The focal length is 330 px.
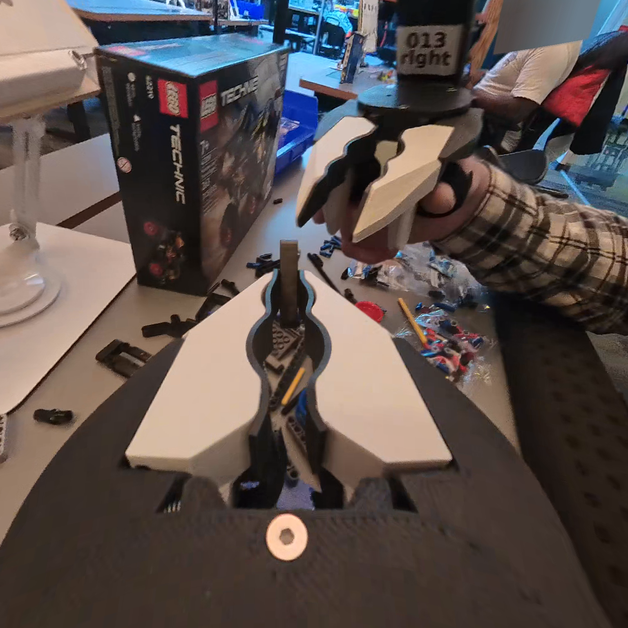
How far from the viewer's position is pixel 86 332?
271mm

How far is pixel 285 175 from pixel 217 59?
349 mm

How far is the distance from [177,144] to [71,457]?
9.20 inches

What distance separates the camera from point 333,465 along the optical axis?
0.237 ft

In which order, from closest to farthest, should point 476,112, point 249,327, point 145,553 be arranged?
point 145,553 → point 249,327 → point 476,112

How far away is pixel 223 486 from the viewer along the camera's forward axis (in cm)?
7.2

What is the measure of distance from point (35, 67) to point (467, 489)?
12.37 inches

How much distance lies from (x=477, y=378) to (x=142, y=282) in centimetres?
34.4

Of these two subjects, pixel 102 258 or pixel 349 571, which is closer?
pixel 349 571

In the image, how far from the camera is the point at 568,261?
1.130 ft

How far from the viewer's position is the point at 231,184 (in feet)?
1.04

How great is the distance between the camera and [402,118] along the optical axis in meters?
0.21

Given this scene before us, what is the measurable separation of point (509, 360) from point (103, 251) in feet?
1.44

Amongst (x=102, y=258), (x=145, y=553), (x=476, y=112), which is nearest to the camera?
(x=145, y=553)

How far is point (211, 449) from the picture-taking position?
64 millimetres

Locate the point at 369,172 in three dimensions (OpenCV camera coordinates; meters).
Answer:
(0.036, -0.096, 0.225)

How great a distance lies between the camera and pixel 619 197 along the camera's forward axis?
10.969 ft

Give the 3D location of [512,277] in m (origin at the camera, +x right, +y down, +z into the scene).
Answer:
(0.206, -0.039, 0.363)

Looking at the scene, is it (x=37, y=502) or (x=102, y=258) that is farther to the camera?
(x=102, y=258)

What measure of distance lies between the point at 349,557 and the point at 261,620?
0.01 metres

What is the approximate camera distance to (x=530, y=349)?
348 millimetres

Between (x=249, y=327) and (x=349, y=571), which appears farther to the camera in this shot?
(x=249, y=327)

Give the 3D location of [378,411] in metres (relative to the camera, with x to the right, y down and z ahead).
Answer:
(0.014, 0.022, 0.075)
